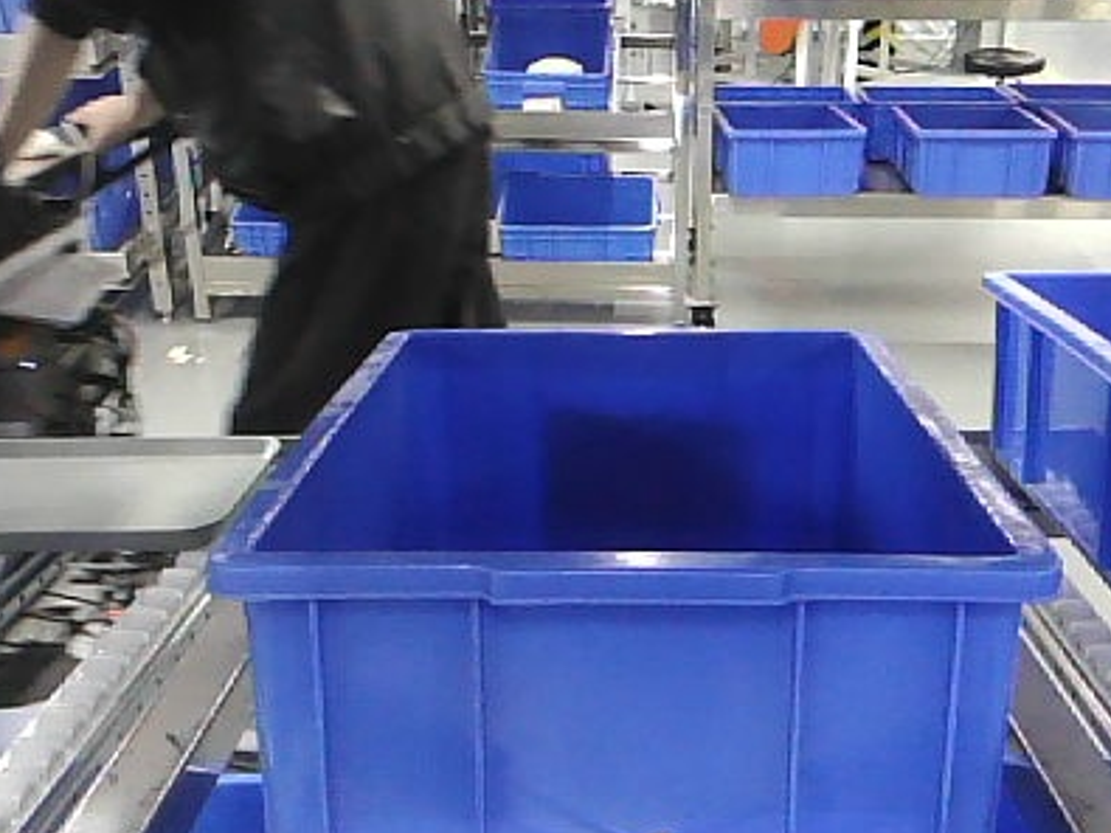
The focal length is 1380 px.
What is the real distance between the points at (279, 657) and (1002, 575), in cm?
30.4
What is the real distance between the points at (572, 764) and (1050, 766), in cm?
26.1
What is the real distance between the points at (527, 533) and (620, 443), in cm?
10.1
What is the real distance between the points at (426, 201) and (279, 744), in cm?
120.3
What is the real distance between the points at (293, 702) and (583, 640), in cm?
12.7
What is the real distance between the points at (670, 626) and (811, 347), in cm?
45.7
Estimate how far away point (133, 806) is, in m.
0.673
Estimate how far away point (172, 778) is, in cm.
69.8
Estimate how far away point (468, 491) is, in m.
1.029
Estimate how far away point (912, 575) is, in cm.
56.2
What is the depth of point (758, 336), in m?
1.006
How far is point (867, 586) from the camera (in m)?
0.562
